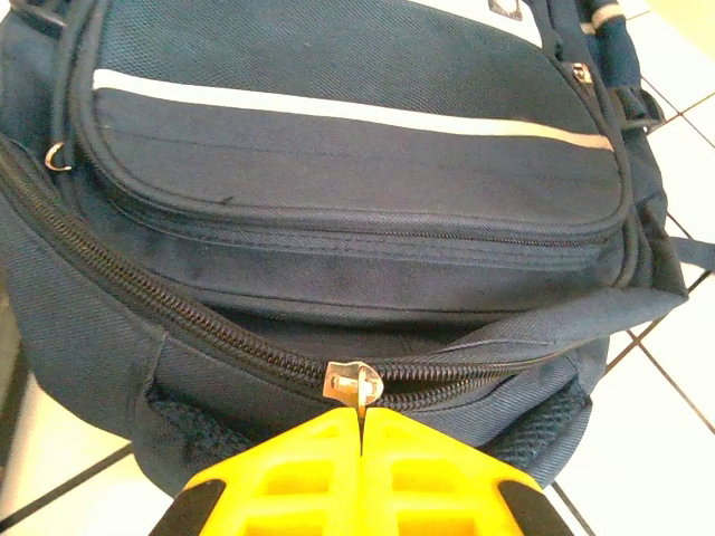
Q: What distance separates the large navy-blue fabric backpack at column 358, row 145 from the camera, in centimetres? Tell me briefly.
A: Approximately 17.5 centimeters.
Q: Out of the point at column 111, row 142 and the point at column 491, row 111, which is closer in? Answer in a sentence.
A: That's the point at column 111, row 142.
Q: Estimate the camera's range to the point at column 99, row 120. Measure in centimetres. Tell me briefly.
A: Around 15.5 centimeters.
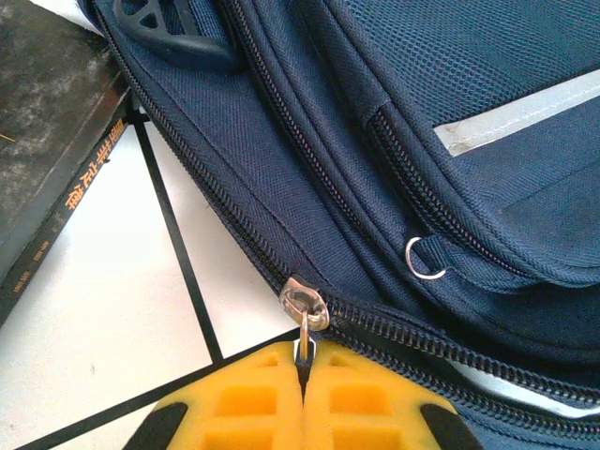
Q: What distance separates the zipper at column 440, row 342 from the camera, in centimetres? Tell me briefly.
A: Approximately 7.4 centimeters.
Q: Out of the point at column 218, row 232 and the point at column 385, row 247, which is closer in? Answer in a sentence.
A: That's the point at column 385, row 247.
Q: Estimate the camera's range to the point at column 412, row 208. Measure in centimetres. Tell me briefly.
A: Around 9.1 centimeters.
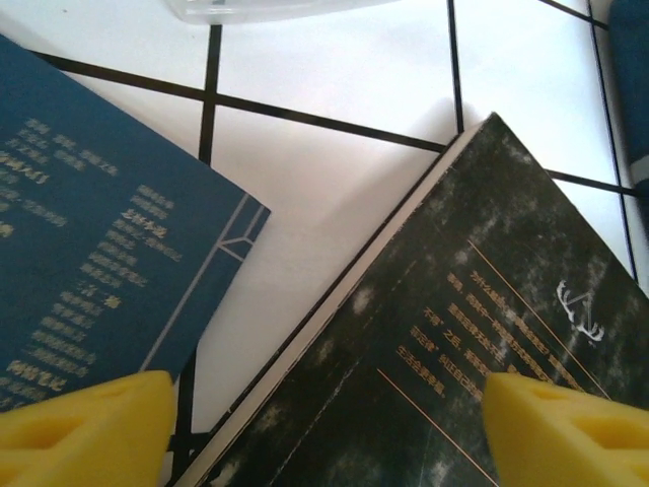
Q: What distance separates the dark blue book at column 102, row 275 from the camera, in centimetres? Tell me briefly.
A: Approximately 9.4 centimeters.
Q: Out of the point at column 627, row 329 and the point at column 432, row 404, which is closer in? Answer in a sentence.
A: That's the point at column 432, row 404.
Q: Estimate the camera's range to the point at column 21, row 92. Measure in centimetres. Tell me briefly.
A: Around 9.5 centimeters.
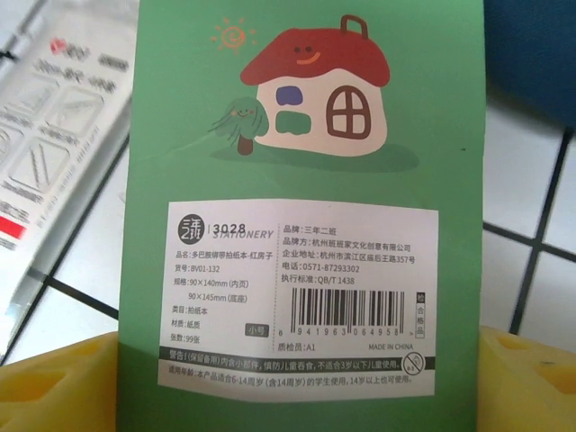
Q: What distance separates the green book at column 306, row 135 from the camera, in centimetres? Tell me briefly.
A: Approximately 7.9 centimeters.
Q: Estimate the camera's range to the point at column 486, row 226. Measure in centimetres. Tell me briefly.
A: Around 15.6 centimeters.
